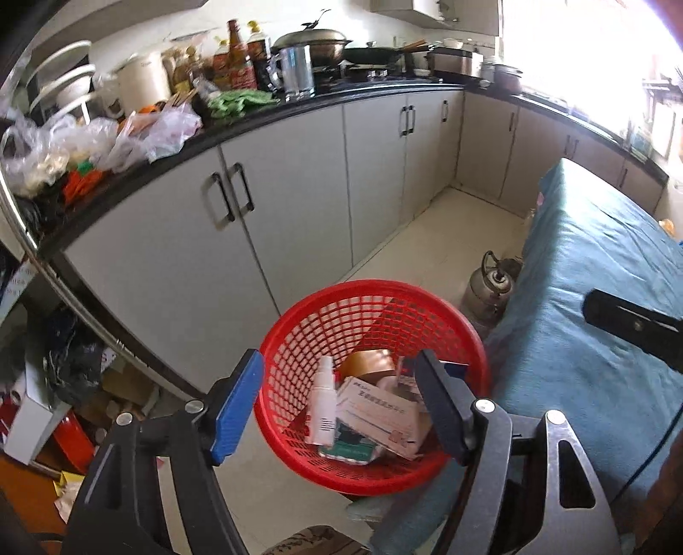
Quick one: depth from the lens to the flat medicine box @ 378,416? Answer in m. 0.237
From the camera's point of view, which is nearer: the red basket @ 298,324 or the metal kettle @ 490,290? red basket
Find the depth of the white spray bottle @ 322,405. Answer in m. 0.241
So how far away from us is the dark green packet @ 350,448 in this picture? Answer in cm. 23.3
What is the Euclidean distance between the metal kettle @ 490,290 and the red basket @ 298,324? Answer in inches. 34.8
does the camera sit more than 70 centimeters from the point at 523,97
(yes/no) Yes.
